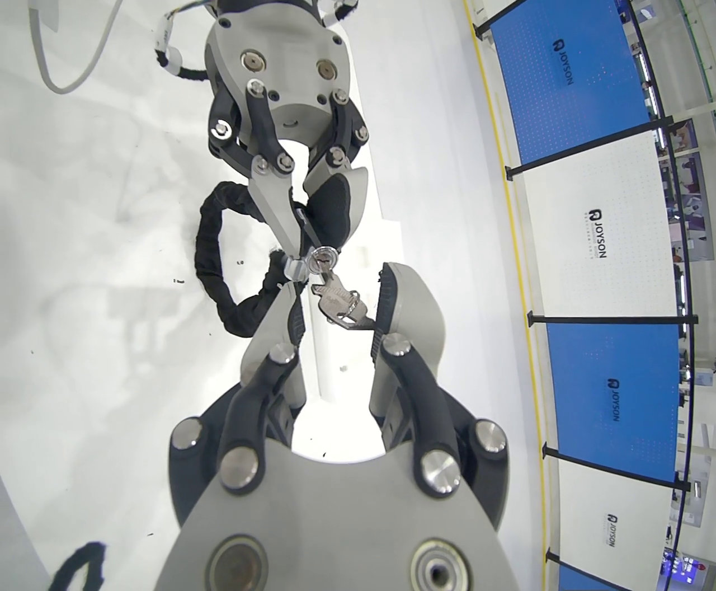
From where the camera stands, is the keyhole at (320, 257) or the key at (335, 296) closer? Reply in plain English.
The key is nearer the lens.

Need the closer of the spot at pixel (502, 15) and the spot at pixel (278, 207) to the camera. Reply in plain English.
The spot at pixel (278, 207).

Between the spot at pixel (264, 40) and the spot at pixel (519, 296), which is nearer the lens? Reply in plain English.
Looks like the spot at pixel (264, 40).

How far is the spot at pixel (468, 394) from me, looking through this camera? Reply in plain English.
181 cm.

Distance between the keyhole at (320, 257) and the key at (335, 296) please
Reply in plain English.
Looks like 3 cm.

